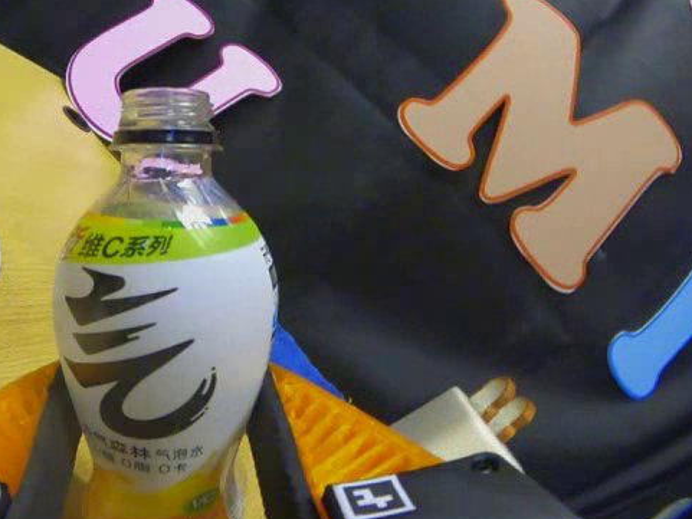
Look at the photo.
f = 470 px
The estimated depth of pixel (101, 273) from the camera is 0.087 m.
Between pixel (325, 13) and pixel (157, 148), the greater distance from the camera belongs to pixel (325, 13).
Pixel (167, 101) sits 0.099 m from the camera.
